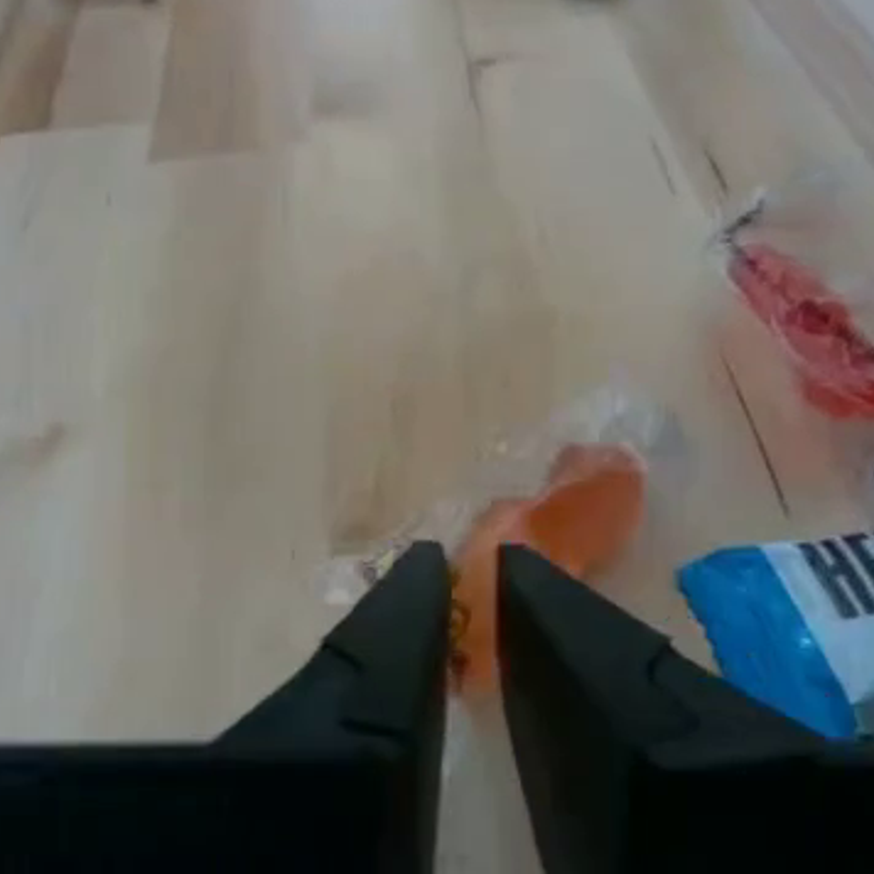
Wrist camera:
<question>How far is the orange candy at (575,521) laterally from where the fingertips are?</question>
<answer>16 millimeters to the right.</answer>
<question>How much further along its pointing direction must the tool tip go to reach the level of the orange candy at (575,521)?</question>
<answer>Approx. 12 millimeters.</answer>
